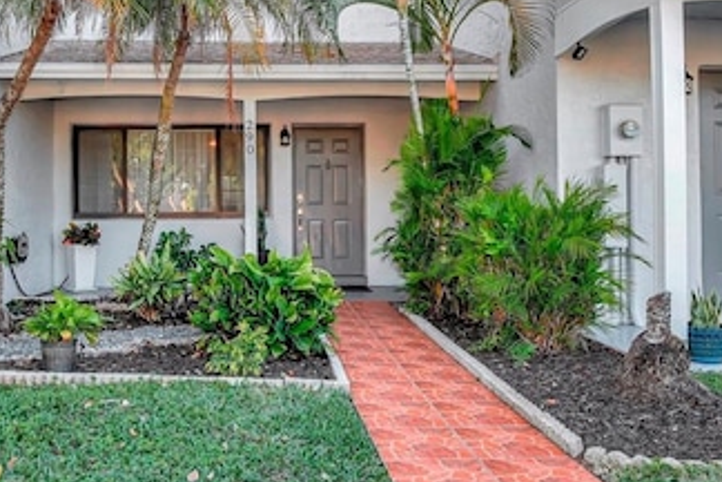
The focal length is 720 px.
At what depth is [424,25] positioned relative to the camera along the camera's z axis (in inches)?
324

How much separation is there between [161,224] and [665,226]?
7127mm

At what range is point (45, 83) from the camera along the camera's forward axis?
8.51 metres

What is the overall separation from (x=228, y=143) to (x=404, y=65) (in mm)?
3311

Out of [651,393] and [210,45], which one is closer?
[651,393]

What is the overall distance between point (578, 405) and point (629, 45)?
4172 millimetres

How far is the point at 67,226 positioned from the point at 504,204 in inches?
266

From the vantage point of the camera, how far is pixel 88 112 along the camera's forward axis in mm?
10394

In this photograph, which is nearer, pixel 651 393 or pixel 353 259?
pixel 651 393

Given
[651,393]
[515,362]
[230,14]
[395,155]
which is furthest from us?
[395,155]

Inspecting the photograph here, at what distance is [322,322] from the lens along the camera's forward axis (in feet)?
20.4

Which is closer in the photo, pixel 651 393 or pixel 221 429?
pixel 221 429

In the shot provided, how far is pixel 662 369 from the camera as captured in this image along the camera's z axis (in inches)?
213

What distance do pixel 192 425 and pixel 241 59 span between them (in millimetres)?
5503

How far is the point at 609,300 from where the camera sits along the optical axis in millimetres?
6493

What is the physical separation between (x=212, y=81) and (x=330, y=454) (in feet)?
18.9

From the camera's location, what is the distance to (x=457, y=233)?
716cm

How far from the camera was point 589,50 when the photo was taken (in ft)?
25.5

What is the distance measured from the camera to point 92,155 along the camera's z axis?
10628 millimetres

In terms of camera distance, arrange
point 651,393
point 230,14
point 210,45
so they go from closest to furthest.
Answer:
point 651,393 < point 230,14 < point 210,45

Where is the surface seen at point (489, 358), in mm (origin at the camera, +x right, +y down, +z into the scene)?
(1091, 1012, 6723)

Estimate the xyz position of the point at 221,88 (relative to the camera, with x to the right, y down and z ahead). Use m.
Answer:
(-1.79, -1.95, 8.95)

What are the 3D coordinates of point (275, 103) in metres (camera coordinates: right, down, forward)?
(-1.31, -2.06, 10.62)
